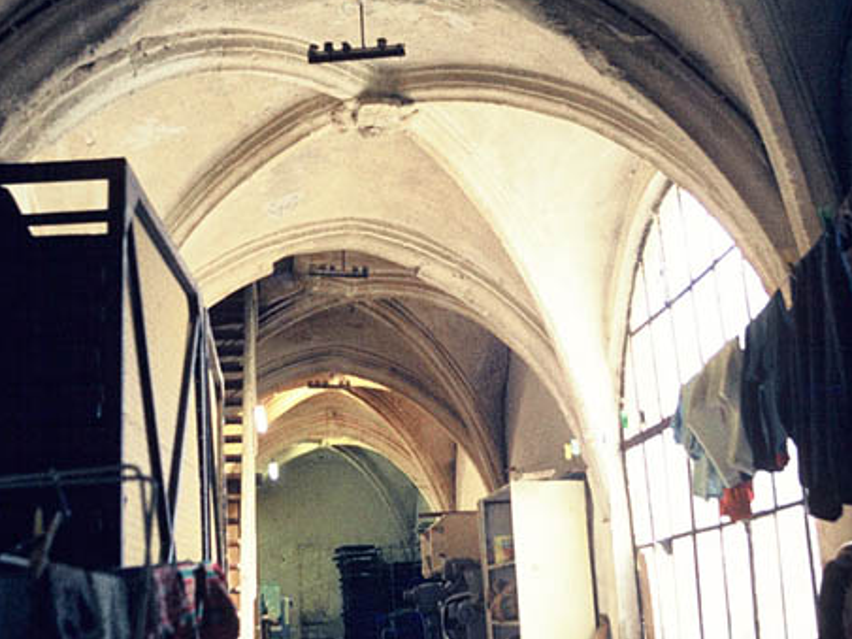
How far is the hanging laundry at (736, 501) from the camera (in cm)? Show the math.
Opposite edges: (739, 481), (739, 522)
Physical size ≈ 22.3 cm
Size in the image = 522 - 481 = 41 px
Focal length ≈ 1170 px
Depth = focal length * physical size / size in the image = 1170 * 22.3 / 41 = 636.4 cm
